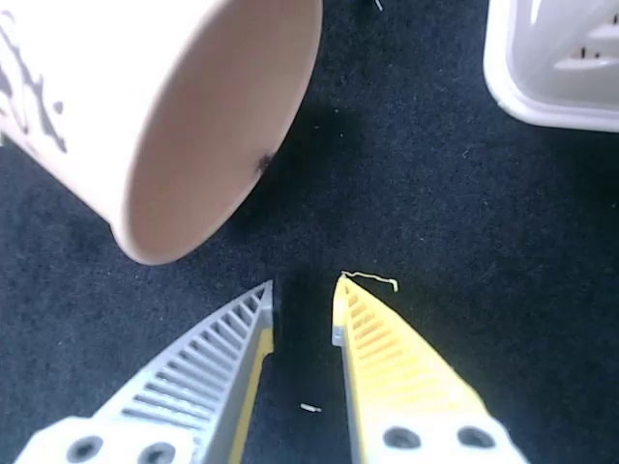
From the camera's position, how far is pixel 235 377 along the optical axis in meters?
0.09

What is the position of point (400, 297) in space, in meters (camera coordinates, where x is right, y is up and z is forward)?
(0.031, -0.022, 0.136)

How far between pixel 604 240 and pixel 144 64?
136 millimetres

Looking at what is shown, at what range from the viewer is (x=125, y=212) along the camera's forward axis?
3.10 inches

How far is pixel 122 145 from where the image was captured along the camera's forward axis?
0.07m

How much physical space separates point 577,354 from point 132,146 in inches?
5.26

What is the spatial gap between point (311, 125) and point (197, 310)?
0.231 ft

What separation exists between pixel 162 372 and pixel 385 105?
103mm

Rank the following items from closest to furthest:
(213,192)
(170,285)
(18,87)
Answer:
(18,87)
(213,192)
(170,285)

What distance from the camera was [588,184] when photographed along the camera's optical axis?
0.441 ft

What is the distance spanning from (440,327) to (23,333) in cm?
13.4

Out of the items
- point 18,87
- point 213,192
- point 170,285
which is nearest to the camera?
point 18,87

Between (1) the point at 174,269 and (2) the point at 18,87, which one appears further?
(1) the point at 174,269

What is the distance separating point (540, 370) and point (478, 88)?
0.09m

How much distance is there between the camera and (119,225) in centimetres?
8.1

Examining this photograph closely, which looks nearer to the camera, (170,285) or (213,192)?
(213,192)

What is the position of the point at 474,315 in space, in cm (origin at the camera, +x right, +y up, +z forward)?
(5.3, -2.7, 13.3)

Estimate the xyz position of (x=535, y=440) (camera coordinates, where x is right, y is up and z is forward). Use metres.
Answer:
(0.069, -0.062, 0.128)

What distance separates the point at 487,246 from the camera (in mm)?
135

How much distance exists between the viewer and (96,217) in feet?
0.48

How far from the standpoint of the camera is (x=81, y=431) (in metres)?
0.07

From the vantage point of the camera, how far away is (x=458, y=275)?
135 millimetres

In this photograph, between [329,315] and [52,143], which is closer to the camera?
[52,143]
